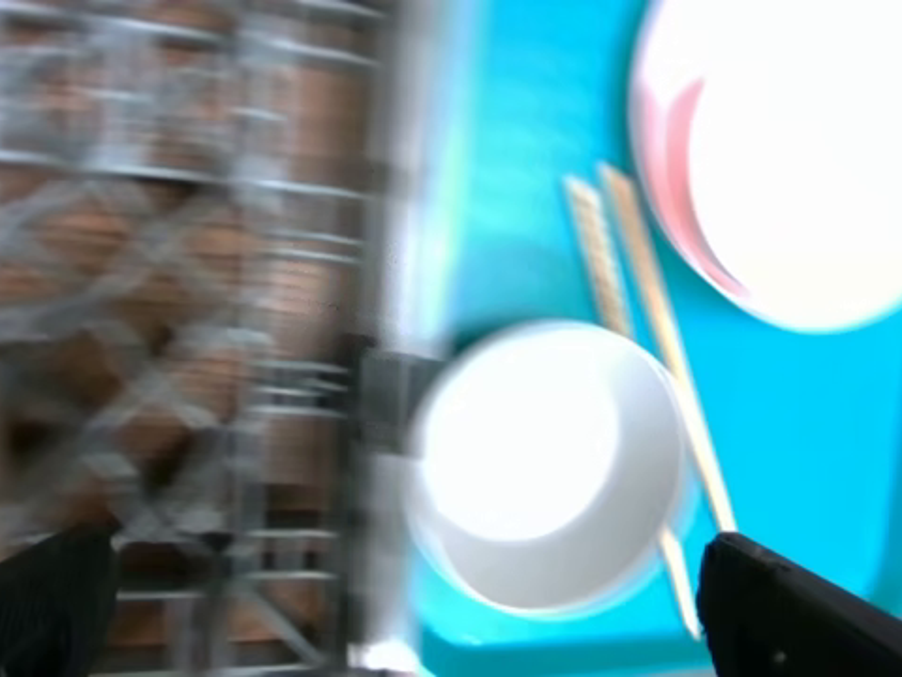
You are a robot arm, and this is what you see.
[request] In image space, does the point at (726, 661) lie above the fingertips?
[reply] no
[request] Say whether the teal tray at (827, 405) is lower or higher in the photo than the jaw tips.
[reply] higher
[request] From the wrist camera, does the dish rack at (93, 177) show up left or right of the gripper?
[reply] left
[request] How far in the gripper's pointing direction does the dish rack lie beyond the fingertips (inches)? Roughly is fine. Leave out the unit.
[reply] 6
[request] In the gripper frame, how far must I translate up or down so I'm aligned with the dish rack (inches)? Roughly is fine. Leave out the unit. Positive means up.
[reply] +1
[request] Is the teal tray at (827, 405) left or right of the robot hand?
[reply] right
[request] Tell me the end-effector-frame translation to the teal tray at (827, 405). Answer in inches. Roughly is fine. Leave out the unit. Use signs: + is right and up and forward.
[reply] (+9, -4, +8)
